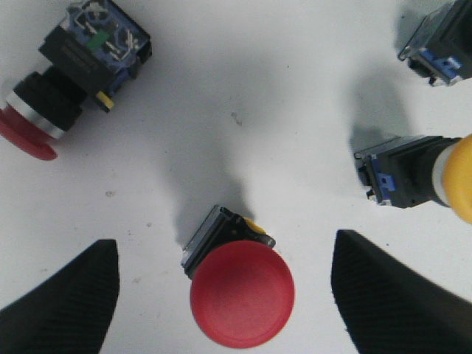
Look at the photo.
### How far away from the viewer does the yellow cap seen at (458, 171) sit, in cm? No need to be exact.
roughly 14 cm

### Tell me how wide the red button seen at (243, 287) is. [cm] No need to be exact.
roughly 4 cm

### Determine the distance from the yellow cap seen at (458, 171) to the red button seen at (243, 287). [cm] No need to be exact.
roughly 9 cm

